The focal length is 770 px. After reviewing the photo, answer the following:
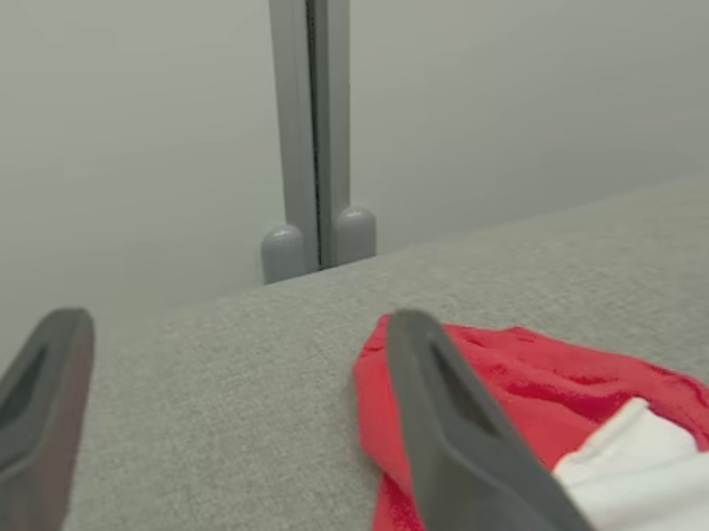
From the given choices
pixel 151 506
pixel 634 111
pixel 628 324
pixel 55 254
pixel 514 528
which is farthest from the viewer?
pixel 634 111

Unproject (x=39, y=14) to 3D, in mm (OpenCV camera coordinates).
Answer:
(-214, -171, 500)

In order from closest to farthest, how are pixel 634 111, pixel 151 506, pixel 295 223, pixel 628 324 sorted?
pixel 151 506
pixel 628 324
pixel 295 223
pixel 634 111

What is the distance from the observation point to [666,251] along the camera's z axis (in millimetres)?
377

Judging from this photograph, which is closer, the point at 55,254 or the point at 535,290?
the point at 535,290

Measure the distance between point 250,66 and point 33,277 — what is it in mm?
239

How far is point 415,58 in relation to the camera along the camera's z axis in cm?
64.0

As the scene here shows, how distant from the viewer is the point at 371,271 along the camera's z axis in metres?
0.377

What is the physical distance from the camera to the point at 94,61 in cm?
52.9

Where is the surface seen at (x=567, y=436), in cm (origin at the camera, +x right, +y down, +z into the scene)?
(6.1, 5.0, 22.6)

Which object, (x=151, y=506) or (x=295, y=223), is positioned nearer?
(x=151, y=506)

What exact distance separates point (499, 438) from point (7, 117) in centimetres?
52.5

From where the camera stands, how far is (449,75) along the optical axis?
2.169 feet

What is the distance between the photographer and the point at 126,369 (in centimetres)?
31.3

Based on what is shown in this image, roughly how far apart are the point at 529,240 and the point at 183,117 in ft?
0.976

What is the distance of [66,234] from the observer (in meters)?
0.578

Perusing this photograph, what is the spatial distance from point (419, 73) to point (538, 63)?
114mm

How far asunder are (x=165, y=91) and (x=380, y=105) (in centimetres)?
18.4

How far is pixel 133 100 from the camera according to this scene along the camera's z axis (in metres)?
0.554

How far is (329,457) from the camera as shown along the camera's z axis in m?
0.257

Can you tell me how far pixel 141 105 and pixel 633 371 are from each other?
0.422 meters

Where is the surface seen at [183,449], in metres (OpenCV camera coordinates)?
(-0.061, 0.066, 0.264)
